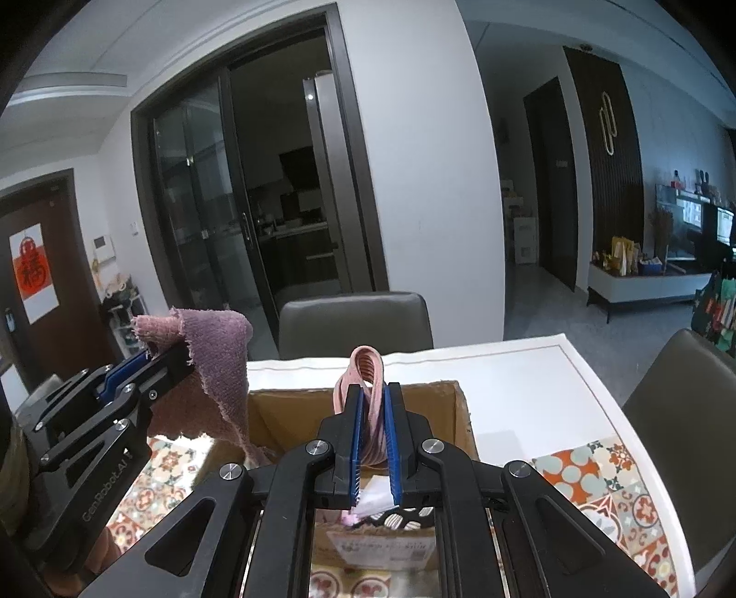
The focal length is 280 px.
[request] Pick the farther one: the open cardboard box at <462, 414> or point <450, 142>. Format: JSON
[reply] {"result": "point <450, 142>"}
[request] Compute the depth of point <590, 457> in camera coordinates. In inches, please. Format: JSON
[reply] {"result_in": 10.2}
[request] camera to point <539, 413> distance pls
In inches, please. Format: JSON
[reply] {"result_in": 14.2}
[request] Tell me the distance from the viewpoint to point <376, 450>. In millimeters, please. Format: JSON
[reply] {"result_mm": 112}
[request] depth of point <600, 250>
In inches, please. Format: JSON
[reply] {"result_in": 68.6}
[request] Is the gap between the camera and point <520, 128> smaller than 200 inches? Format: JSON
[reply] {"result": true}
